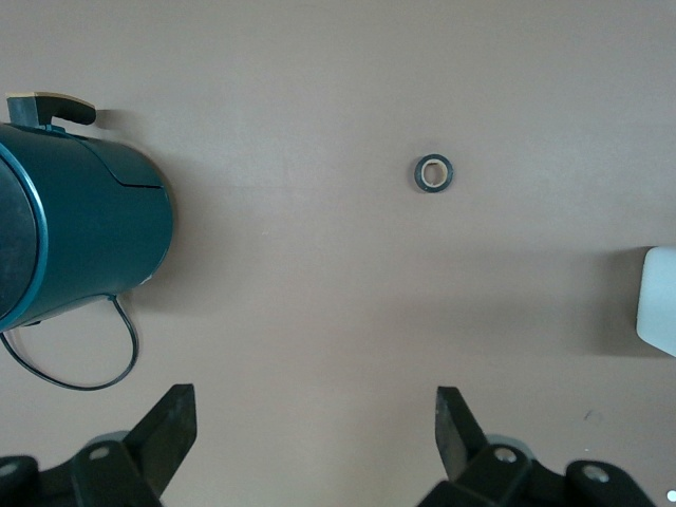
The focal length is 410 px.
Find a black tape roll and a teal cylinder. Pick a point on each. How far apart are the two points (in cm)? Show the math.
Black tape roll: pixel (433, 158), depth ~ 56.6 cm
Teal cylinder: pixel (88, 224), depth ~ 41.2 cm
Difference in the image plane ~ 39.8 cm
Depth difference = 56.6 - 41.2 = 15.4 cm
Straight-line distance = sqrt(difference in the image plane**2 + depth difference**2) = sqrt(39.8**2 + 15.4**2) = 42.7 cm
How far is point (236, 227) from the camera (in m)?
0.600
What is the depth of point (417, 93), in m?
0.572
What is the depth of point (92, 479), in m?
0.095
